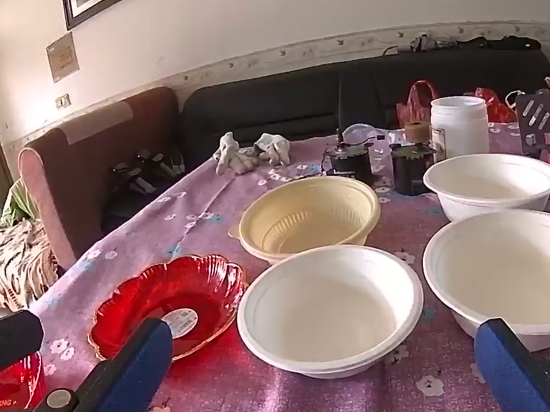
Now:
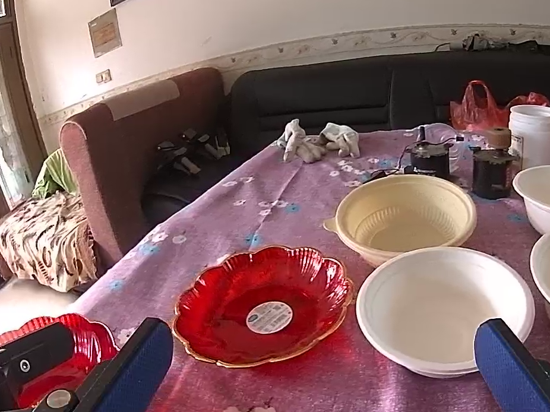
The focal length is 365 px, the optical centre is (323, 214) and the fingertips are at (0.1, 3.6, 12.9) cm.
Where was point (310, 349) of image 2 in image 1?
[196, 351]
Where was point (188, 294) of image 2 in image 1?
[106, 304]
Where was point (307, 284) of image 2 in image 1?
[213, 290]
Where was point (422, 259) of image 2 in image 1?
[312, 260]
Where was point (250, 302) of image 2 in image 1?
[163, 310]
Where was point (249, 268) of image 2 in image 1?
[165, 278]
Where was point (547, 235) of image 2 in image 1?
[451, 225]
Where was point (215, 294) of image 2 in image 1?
[131, 303]
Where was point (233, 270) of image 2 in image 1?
[150, 280]
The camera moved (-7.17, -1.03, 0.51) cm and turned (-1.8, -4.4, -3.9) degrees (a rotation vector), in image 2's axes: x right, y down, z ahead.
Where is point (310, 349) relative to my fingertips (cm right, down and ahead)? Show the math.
Match in image 1: (196, 351)
Lens distortion: too large to triangulate
Estimated depth ≈ 28.6 cm
Right of the camera ≈ -1.1 cm
Down from the camera ≈ 11.1 cm
From the fingertips = (right, down, depth) - fingertips = (-1.1, 11.1, 28.6) - (0.1, 3.6, 12.9) = (-1.2, 7.5, 15.7) cm
Between the fingers? no
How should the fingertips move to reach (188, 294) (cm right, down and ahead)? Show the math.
Match in image 1: (106, 304)
Lens distortion: too large to triangulate
Estimated depth ≈ 33.5 cm
Right of the camera ≈ -13.3 cm
Down from the camera ≈ 7.8 cm
From the fingertips = (right, down, depth) - fingertips = (-13.3, 7.8, 33.5) - (0.1, 3.6, 12.9) = (-13.4, 4.2, 20.6) cm
Between the fingers? no
